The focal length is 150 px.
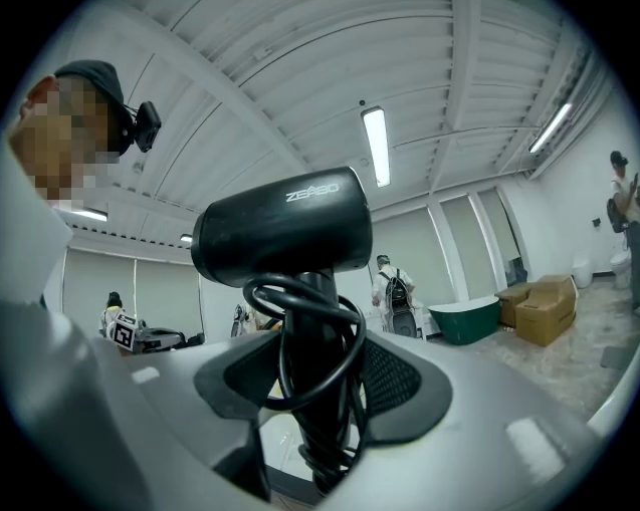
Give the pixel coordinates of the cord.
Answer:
(284,369)

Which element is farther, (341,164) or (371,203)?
(371,203)

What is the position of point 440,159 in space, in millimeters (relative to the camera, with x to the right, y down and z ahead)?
(1910, -1529, 1805)

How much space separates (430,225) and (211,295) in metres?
5.966

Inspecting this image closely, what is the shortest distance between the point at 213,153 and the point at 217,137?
22.3cm

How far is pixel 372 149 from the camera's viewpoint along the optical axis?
1371 millimetres

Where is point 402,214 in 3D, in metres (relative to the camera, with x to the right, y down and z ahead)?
(1.858, -0.931, 3.137)

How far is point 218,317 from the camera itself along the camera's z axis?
3.788 m

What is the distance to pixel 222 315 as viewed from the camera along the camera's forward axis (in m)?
3.905

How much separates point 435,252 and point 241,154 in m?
3.738

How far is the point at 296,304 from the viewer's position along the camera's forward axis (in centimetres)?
8.7

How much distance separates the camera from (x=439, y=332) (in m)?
2.345

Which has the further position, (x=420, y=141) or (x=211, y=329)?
(x=211, y=329)

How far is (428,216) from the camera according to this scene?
290.7cm

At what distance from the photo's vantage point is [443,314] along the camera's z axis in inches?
76.54

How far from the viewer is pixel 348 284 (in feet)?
10.846

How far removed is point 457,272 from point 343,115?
3.253 metres

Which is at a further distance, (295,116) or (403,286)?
(403,286)
